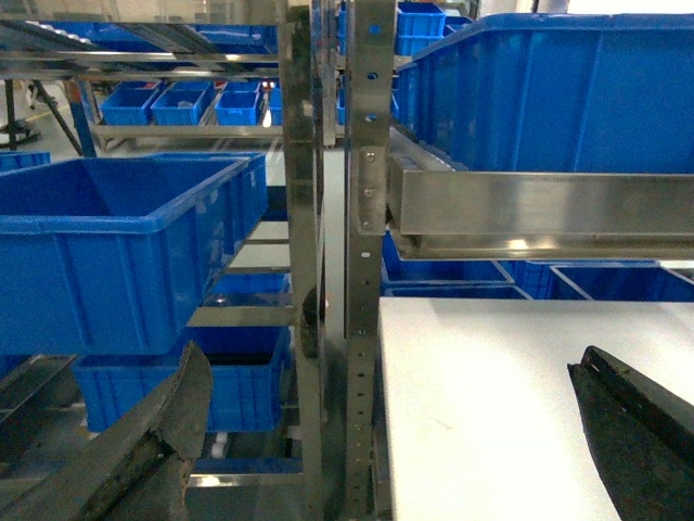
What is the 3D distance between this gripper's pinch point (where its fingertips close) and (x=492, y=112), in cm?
44.0

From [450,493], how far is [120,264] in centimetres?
40.4

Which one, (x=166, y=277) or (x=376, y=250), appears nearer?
(x=166, y=277)

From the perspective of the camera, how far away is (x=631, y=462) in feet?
0.261

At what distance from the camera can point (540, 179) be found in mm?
479

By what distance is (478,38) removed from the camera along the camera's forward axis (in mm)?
465

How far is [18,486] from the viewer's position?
2.754 feet

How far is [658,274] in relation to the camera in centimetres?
126.1

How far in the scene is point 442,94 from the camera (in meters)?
0.648

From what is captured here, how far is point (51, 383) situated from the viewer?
1084 millimetres

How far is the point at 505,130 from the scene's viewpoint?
1.567ft

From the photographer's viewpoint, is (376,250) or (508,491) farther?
(376,250)

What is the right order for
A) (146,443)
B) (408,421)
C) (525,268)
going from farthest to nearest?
(525,268)
(408,421)
(146,443)

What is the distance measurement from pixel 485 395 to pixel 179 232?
16.18 inches

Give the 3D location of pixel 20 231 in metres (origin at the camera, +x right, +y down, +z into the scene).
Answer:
(-0.342, -0.039, 0.441)

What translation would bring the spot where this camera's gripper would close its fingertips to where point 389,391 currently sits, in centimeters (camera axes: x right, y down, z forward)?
(2.3, 10.1, 35.0)

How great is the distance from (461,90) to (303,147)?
211 millimetres

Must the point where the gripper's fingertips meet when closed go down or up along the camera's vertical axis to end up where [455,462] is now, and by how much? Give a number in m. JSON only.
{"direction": "down", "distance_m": 0.145}

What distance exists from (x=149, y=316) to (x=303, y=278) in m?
0.226

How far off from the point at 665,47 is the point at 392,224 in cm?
35.5

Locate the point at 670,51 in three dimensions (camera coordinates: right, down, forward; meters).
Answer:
(0.314, -0.221, 0.443)

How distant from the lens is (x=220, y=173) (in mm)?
756

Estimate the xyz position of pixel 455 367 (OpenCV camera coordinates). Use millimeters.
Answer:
(108, 108, 487)

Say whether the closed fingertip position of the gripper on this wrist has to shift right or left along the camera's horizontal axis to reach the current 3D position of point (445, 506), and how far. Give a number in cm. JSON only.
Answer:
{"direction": "right", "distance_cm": 6.0}

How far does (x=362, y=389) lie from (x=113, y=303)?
480mm

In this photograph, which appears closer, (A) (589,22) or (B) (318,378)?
(A) (589,22)

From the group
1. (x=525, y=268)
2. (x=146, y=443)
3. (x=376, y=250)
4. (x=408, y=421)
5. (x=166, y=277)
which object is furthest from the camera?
(x=525, y=268)
